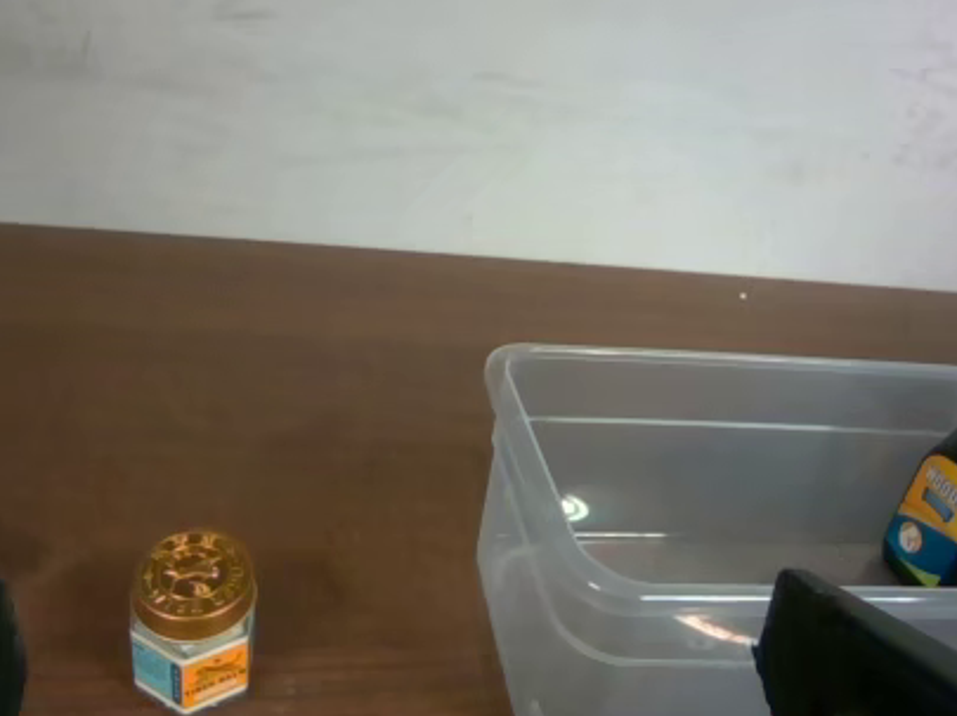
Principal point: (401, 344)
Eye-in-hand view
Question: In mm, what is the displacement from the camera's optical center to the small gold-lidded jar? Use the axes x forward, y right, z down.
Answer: (246, -66, 75)

